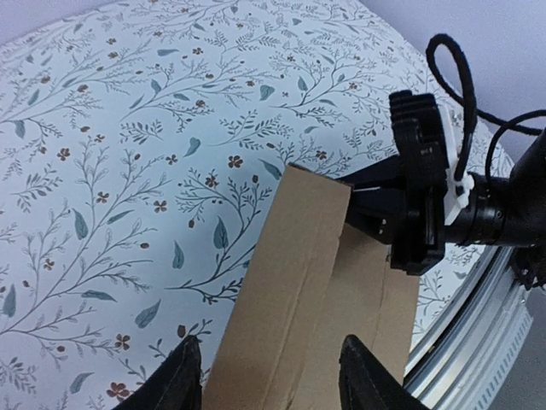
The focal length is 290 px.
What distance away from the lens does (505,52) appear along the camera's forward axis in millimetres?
424

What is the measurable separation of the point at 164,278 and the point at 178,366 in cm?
18.7

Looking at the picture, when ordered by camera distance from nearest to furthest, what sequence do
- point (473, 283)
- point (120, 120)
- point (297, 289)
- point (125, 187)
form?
1. point (297, 289)
2. point (125, 187)
3. point (120, 120)
4. point (473, 283)

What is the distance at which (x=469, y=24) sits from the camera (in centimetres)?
46.2

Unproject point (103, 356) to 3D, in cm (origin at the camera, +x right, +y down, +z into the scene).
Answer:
(-14.4, 13.5, 19.9)

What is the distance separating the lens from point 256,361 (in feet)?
0.467

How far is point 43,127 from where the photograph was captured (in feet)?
0.895

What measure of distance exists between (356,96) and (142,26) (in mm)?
360

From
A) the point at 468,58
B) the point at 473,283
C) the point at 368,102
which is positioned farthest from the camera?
the point at 468,58

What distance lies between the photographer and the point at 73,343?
195 millimetres

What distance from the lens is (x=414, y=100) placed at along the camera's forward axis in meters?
0.128

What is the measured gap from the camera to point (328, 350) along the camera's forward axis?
0.227 meters

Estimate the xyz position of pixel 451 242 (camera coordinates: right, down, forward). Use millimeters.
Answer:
(138, 31, 191)

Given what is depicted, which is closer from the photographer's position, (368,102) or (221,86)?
(221,86)

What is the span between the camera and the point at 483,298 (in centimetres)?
31.1

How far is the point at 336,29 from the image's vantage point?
1.630ft

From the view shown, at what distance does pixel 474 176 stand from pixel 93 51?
0.491m

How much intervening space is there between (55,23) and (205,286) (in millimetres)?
521

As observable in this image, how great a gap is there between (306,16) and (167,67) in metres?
0.314

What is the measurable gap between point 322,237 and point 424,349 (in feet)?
0.726

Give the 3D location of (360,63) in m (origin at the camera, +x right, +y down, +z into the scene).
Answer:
(0.159, -0.241, 0.458)

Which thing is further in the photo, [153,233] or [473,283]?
[473,283]

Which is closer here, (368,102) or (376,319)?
(376,319)
